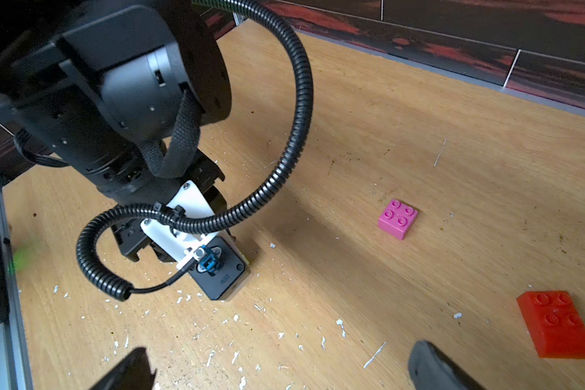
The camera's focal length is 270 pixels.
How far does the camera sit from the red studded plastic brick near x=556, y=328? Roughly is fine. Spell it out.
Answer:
nine inches
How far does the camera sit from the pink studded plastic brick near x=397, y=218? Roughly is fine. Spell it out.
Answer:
twelve inches
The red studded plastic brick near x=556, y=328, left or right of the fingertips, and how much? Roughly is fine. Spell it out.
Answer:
right nine inches
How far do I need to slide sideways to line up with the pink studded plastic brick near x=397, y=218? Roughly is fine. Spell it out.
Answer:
right five inches
